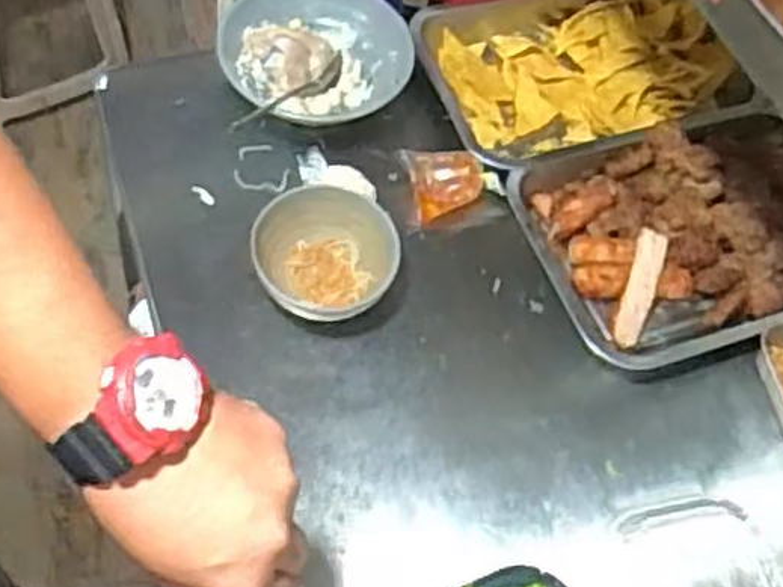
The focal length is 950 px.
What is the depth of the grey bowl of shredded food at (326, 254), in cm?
77.0
